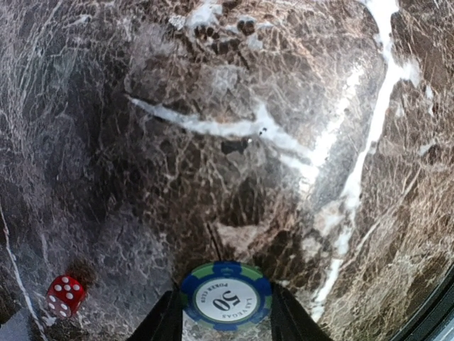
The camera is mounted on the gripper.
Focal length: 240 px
the chip vertical misalignment, end effector frame (inches; count down as positive): -0.2
the red die alignment move from the gripper's centerline (inches; count right and down as positive): [-3.0, +0.1]
